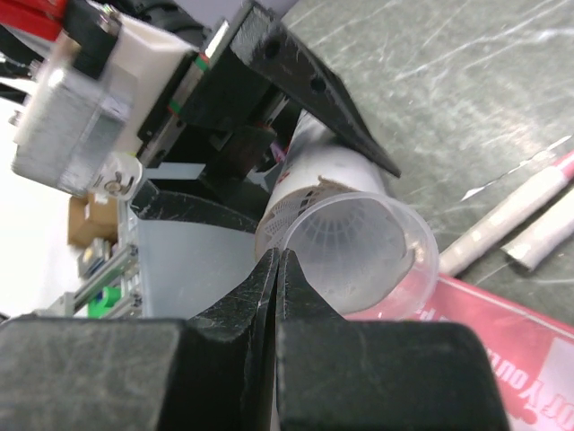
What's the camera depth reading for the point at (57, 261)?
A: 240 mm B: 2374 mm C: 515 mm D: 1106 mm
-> B
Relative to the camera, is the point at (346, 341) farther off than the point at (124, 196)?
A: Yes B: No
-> B
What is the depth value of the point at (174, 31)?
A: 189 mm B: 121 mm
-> A
